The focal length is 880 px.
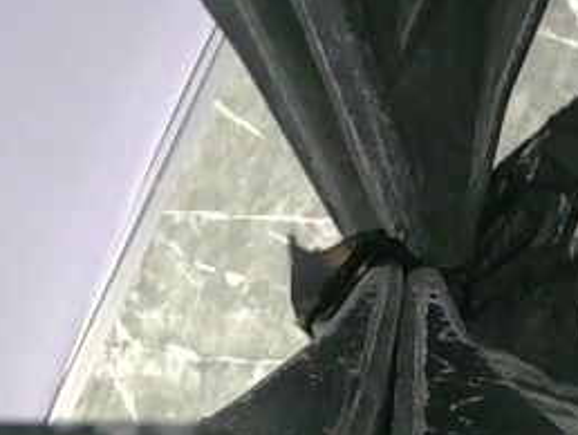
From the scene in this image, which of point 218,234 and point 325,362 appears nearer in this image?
point 325,362

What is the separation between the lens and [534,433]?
0.078m

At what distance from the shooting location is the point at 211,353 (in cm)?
60.5

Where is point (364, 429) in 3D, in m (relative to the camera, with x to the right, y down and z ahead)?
(0.007, 0.019, 0.082)

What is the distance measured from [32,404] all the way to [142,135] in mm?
217

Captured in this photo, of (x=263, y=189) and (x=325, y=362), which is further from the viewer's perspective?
(x=263, y=189)

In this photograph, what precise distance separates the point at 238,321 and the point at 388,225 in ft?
1.530

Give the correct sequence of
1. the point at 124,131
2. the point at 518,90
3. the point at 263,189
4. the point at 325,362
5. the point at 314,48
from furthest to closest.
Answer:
1. the point at 124,131
2. the point at 263,189
3. the point at 518,90
4. the point at 314,48
5. the point at 325,362

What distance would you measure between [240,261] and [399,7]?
1.636 ft

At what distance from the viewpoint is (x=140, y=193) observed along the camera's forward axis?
71.4cm

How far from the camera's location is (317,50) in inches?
5.38

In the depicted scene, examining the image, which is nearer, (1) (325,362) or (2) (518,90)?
(1) (325,362)

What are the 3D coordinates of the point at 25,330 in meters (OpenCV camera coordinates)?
(-0.186, 0.081, 0.676)

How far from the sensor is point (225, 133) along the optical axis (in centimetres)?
67.9

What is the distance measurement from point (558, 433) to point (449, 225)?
2.50 inches

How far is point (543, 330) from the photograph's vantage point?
16.9 centimetres

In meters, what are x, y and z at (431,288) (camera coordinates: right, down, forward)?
(0.021, 0.010, 0.128)

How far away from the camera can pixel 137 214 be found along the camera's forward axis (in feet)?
2.320

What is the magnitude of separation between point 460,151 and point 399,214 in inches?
0.56

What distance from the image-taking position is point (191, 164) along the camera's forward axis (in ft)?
2.252

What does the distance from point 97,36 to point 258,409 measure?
62.3 centimetres

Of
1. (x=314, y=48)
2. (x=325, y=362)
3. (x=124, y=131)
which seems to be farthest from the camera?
(x=124, y=131)

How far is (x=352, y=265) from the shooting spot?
14.9cm
